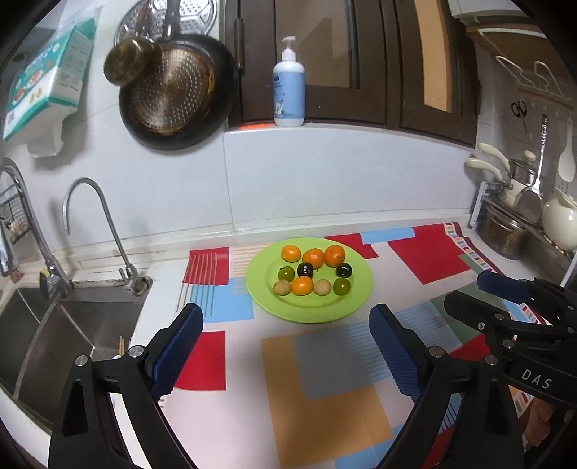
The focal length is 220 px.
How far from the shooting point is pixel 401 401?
0.619 ft

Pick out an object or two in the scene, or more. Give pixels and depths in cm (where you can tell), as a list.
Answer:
- lime green plate (357, 301): 31.6 cm
- pan (177, 94): 25.7 cm
- steel sink (54, 325)
- soap bottle (289, 87): 32.1 cm

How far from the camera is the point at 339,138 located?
382mm

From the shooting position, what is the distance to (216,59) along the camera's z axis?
0.791 ft

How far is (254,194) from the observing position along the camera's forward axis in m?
0.420

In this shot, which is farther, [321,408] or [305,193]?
[305,193]

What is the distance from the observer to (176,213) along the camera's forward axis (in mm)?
412

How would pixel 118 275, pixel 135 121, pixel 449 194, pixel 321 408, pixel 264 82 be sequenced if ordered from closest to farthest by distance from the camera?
pixel 321 408 → pixel 135 121 → pixel 264 82 → pixel 118 275 → pixel 449 194

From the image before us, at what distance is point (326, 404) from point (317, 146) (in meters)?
0.412

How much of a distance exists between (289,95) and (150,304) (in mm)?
451

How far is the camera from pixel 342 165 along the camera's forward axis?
0.414 m

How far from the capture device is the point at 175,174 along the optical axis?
369 mm

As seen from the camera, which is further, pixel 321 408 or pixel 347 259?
pixel 347 259

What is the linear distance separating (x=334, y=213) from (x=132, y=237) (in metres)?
0.460

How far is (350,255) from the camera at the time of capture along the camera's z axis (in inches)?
16.29

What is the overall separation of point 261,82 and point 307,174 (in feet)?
0.714

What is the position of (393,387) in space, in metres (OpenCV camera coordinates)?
(0.133, 0.175, 0.208)

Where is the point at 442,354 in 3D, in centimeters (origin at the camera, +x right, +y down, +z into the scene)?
(6.0, 4.2, 6.2)
